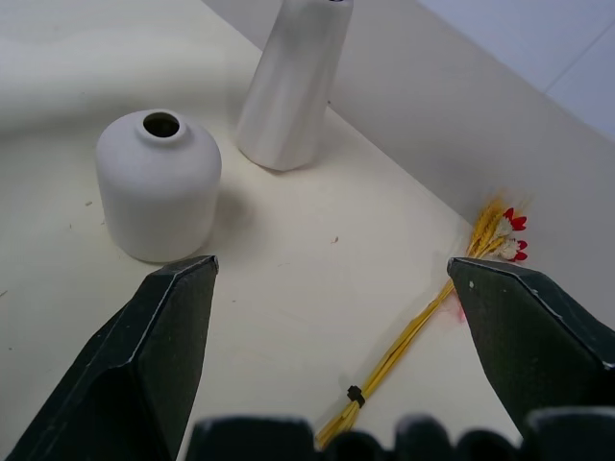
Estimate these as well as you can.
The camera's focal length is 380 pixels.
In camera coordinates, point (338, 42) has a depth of 26.5 cm.
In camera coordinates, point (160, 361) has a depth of 6.5 cm.
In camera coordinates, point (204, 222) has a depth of 24.7 cm.
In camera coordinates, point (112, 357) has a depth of 5.8 cm.
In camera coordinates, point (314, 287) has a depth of 29.3 cm.
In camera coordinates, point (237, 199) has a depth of 31.7 cm.
